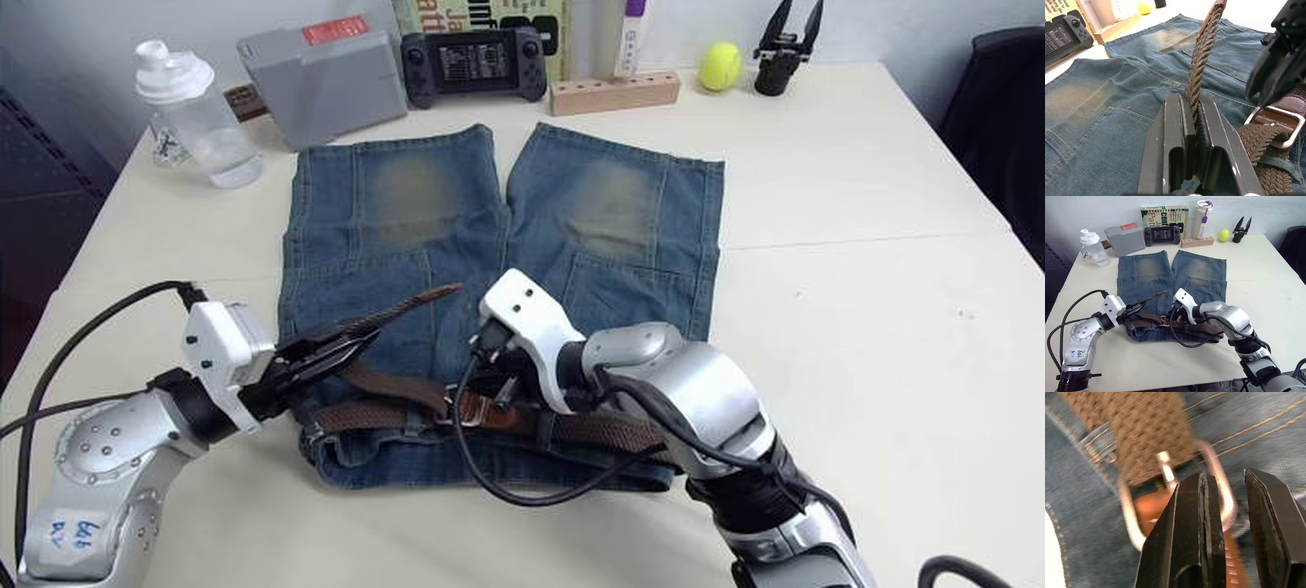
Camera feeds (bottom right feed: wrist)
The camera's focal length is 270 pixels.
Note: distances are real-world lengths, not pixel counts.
Straight-line distance, the point at column 1279, row 459 to the point at column 1208, row 420? Reply in plain English. Answer: A straight line from the point at column 1279, row 459 to the point at column 1208, row 420 would be 4.4cm long.
Straight-line distance, the point at column 1200, row 493 to the point at column 1165, row 425? Reply in plain English. Answer: A straight line from the point at column 1200, row 493 to the point at column 1165, row 425 would be 5.9cm long.
Straight-line distance, the point at column 1222, row 532 to the point at column 1098, row 516? Reply in plain English. Answer: A straight line from the point at column 1222, row 532 to the point at column 1098, row 516 would be 8.8cm long.
So how far away from us is the point at column 1098, row 516 in this picture? Reply in plain English. Answer: In camera coordinates, the point at column 1098, row 516 has a depth of 14.2cm.
is the point at column 1165, row 425 more distant from the lens than the point at column 1200, row 493 Answer: yes
What's the distance to the point at column 1285, row 469 from the camera position? Reply in plain English. Answer: The estimated depth of the point at column 1285, row 469 from the camera is 11.8cm.
Guess how far the point at column 1279, row 459 is from the lens. Reply in plain English. Answer: Looking through the camera, the point at column 1279, row 459 is about 12.0cm away.
What depth would a depth sensor at the camera report for the point at column 1222, row 532? Reply in plain English. Answer: As far as I can tell, the point at column 1222, row 532 is 6.9cm from the camera.
